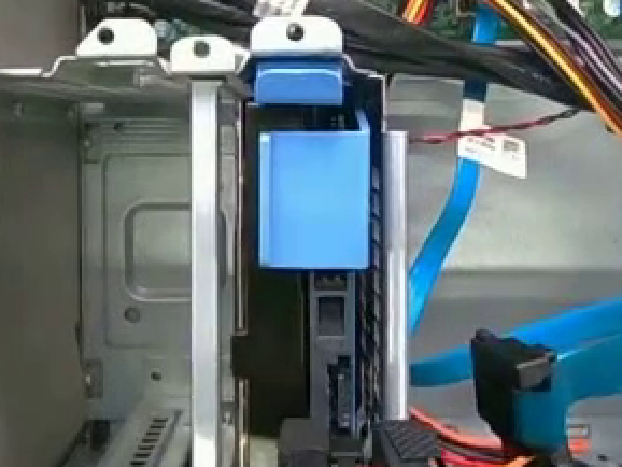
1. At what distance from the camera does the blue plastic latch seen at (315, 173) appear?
Somewhere near 16.3 centimeters.
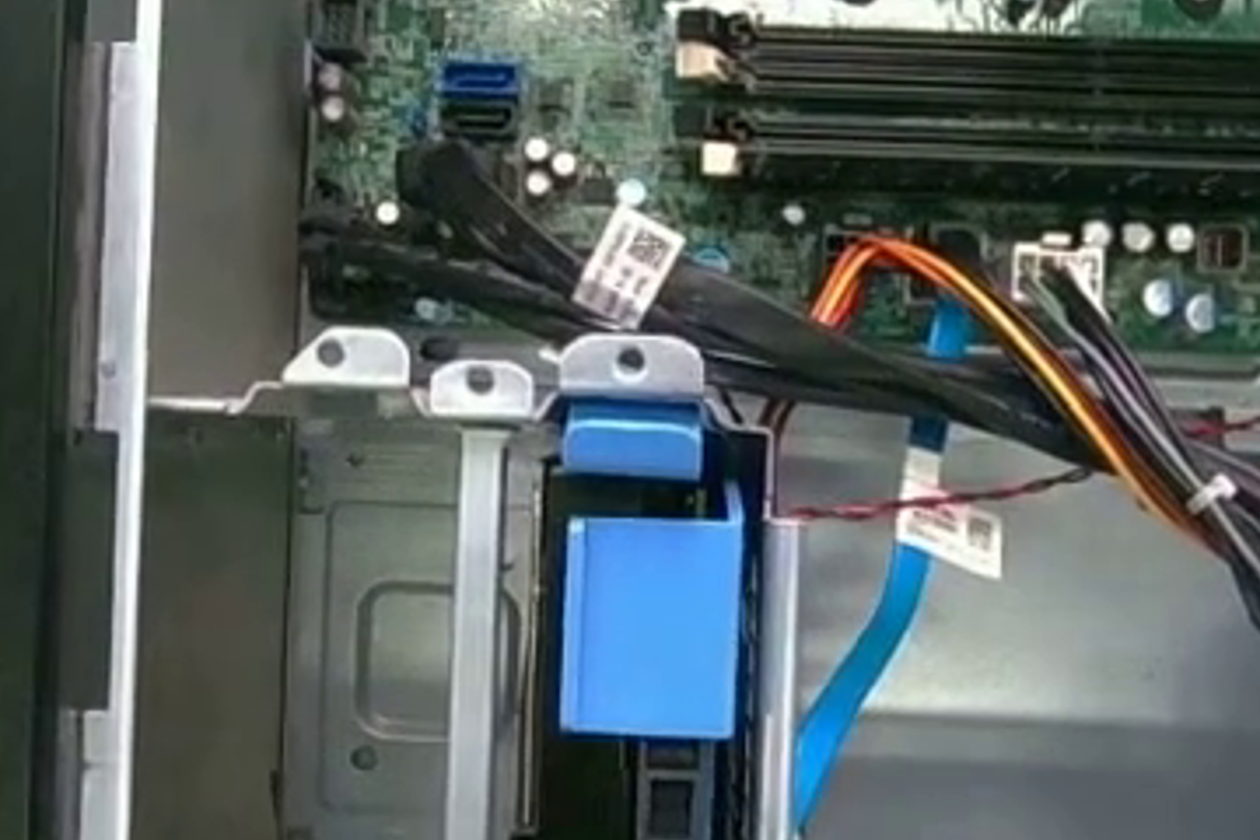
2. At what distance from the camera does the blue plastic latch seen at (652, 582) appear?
Somewhere near 16.6 centimeters.
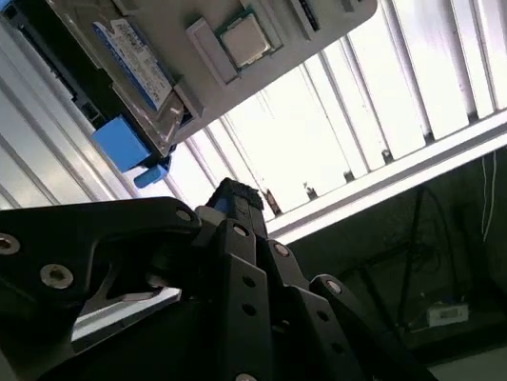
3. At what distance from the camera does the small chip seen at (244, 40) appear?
Somewhere near 30.2 centimeters.
